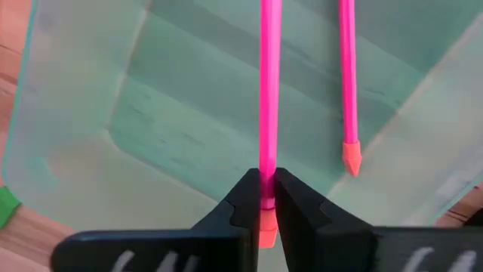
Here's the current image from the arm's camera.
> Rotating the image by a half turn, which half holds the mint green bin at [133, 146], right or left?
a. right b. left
a.
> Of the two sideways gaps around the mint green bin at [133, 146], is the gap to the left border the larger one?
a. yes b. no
b.
